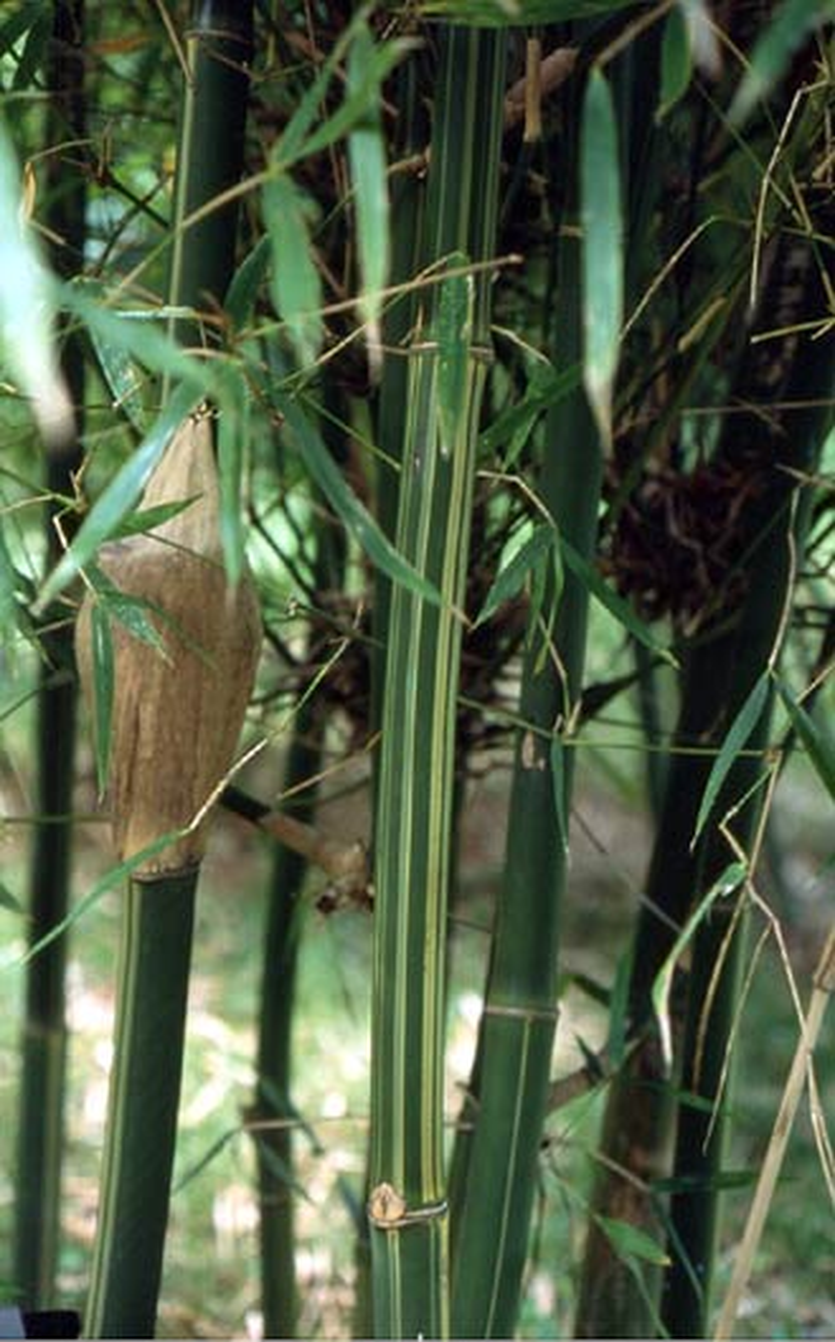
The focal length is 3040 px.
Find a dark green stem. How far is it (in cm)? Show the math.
Pixel: (140, 1104)
Edge pixels: (120, 1333), (166, 881)
Size in the image = sqrt((166 - 120)^2 + (1333 - 881)^2) = 454 px
True size ≈ 24.3 cm
Distance from the camera = focal length * true size / size in the image = 3040 * 24.3 / 454 = 162.7 cm
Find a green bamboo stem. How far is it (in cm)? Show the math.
Pixel: (430, 719)
Edge pixels: (399, 1328), (460, 29)
Size in the image = sqrt((460 - 399)^2 + (1328 - 29)^2) = 1300 px
True size ≈ 63.7 cm
Distance from the camera = focal length * true size / size in the image = 3040 * 63.7 / 1300 = 149.0 cm
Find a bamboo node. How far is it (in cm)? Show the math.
Pixel: (397, 1211)
Edge pixels: (369, 1206), (445, 1213)
Size in the image = sqrt((445 - 369)^2 + (1213 - 1206)^2) = 76 px
True size ≈ 3.8 cm
Distance from the camera = focal length * true size / size in the image = 3040 * 3.8 / 76 = 152.0 cm
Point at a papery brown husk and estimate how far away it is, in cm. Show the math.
Pixel: (189, 671)
Edge pixels: (158, 873), (194, 417)
Size in the image = sqrt((194 - 158)^2 + (873 - 417)^2) = 457 px
True size ≈ 23.3 cm
Distance from the camera = focal length * true size / size in the image = 3040 * 23.3 / 457 = 155.0 cm
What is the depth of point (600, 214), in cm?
115.7
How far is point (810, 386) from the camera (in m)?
1.83
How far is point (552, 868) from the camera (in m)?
1.65
